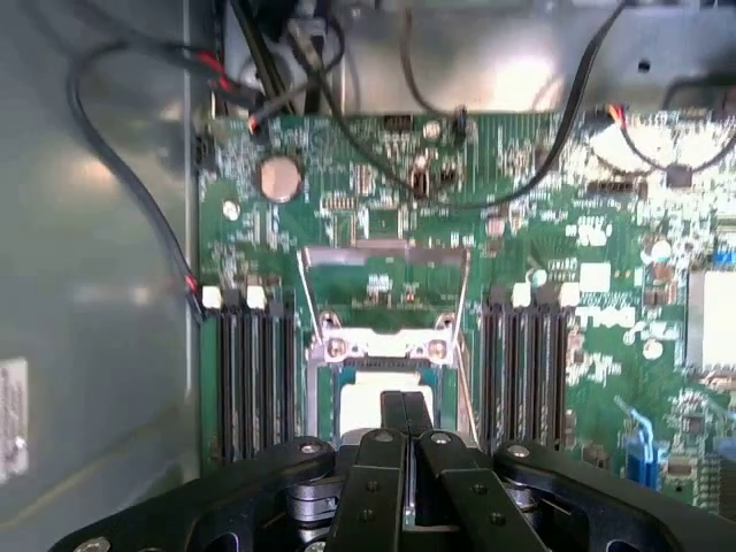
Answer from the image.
Query: Find the depth of the pale cpu at (367, 412).
Result: ~0.209 meters
Query: Compute the depth difference, the point at (699, 211) minus the point at (37, 40).
Result: ~0.079 meters
Query: what depth is the point at (466, 44) at
Result: ~0.222 meters
Query: Say the depth of the point at (498, 358).
Result: ~0.210 meters
Query: Let me know how far beyond the point at (20, 428) the point at (151, 284) sits along the viewing direction.
Result: ~0.064 meters
Query: What's the z-distance of the point at (376, 374) from the camera?
Result: ~0.210 meters
Query: If you measured straight from the point at (37, 40) to the pale cpu at (367, 412) with a ruler, what would you get?
Result: ~0.178 meters
